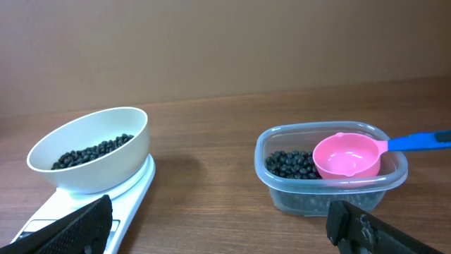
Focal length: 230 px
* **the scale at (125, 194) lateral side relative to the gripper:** left
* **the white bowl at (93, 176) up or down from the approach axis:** down
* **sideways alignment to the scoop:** right 16 centimeters
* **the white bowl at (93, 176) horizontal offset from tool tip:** left 16 centimeters
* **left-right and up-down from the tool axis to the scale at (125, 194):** left 14 centimeters and down 15 centimeters
